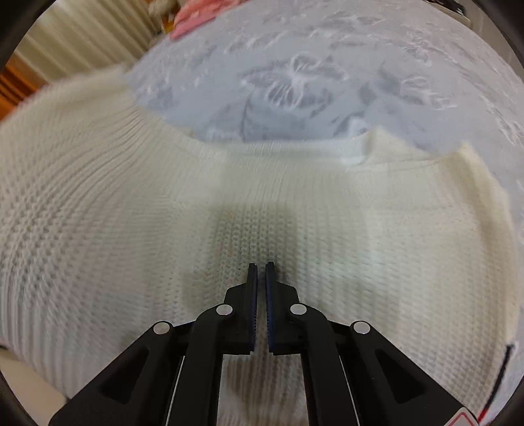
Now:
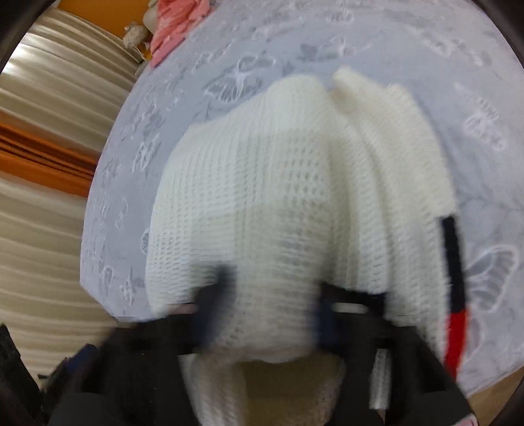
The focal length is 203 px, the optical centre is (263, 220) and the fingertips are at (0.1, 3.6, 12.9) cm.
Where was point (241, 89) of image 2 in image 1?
[300, 96]
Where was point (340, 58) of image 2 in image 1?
[429, 108]
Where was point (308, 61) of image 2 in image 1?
[392, 94]
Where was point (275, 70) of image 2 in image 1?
[350, 89]
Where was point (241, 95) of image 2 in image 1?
[300, 104]
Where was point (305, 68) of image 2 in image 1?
[390, 102]
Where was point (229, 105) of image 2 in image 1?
[282, 112]
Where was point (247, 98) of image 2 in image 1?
[311, 113]
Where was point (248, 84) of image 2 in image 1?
[310, 92]
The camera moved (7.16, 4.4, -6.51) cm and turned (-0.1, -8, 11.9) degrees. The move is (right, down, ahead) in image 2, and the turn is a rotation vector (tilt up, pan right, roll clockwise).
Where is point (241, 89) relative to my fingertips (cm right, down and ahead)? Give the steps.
Match in image 1: (300, 96)
Lens distortion: too large to triangulate
Depth by eye: about 25.4 cm
Right of the camera: about -3.2 cm
Down from the camera: about -19.3 cm
From the fingertips = (right, down, depth) - fingertips = (-3.2, -19.3, 25.4) - (0.1, 3.6, 12.9) = (-3.3, -22.9, 12.5) cm
Would closing now pinch that exact spot? no
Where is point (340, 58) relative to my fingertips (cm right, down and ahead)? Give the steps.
Match in image 1: (429, 108)
Lens distortion: too large to triangulate
Depth by eye: about 18.1 cm
Right of the camera: about 9.8 cm
Down from the camera: about -20.4 cm
From the fingertips = (right, down, depth) - fingertips = (9.8, -20.4, 18.1) - (0.1, 3.6, 12.9) = (9.7, -24.0, 5.2) cm
Would closing now pinch that exact spot? no
